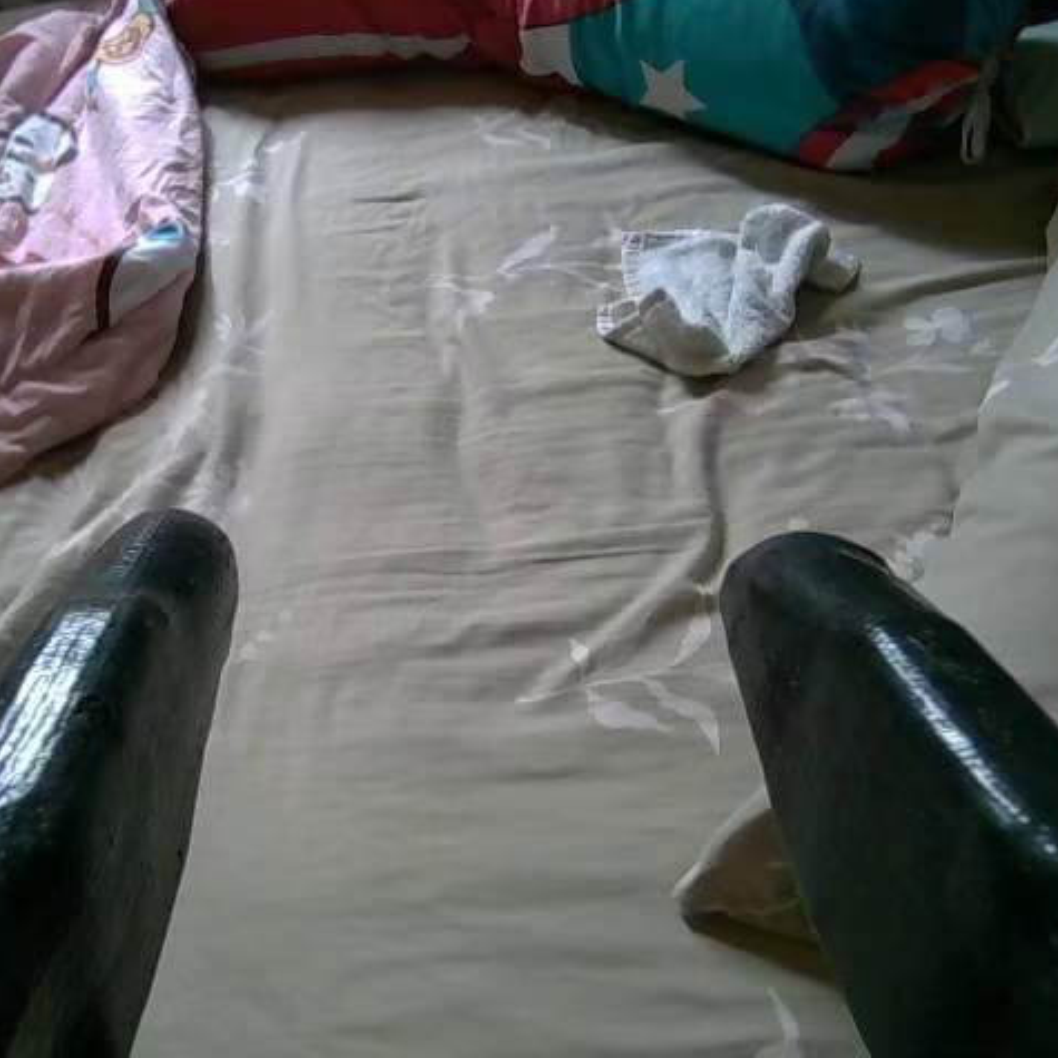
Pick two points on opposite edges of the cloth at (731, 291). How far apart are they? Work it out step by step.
Real size ≈ 19.4 cm
Edge pixels: (598, 320), (859, 265)
Size in the image = sqrt((859 - 598)^2 + (320 - 265)^2) = 267 px
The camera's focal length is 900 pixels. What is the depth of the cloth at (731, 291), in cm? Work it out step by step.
Distance = focal length * real size / size in the image = 900 * 19.4 / 267 = 65.4 cm
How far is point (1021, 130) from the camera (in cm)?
68.1
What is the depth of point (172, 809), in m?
0.080
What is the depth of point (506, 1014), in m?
0.371
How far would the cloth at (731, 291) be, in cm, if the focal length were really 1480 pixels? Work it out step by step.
Distance = focal length * real size / size in the image = 1480 * 19.4 / 267 = 107.5 cm
